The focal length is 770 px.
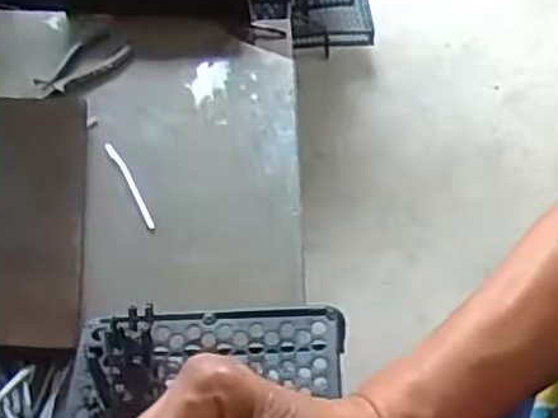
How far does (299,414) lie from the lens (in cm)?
27.9

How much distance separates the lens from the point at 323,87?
146.8cm

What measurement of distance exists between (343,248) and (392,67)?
1.647 ft

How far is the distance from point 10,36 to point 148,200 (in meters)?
0.283

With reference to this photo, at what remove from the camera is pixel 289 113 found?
0.686m

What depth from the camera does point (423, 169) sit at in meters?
1.346

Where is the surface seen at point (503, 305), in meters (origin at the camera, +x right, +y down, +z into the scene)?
(0.096, 0.041, 0.321)

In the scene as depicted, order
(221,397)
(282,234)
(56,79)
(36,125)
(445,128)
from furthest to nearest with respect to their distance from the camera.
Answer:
(445,128) > (56,79) > (36,125) > (282,234) > (221,397)

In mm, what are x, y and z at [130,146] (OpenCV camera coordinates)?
(-125, -53, 658)

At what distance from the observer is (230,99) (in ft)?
2.290

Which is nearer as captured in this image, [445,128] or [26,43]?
[26,43]

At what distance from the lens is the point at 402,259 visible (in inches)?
47.21

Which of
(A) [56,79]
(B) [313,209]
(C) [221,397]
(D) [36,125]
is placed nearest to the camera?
(C) [221,397]

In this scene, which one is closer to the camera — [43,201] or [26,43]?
[43,201]

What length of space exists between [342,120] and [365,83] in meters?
0.140

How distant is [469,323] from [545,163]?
109.4 cm

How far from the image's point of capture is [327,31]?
151.0cm

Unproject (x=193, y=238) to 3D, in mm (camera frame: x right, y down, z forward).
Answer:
(-65, 23, 597)

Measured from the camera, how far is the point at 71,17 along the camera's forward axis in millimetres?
798

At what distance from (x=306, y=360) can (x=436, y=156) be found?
994 millimetres

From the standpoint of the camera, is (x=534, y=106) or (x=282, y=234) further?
(x=534, y=106)

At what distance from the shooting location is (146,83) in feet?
2.364

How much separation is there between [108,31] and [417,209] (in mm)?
667
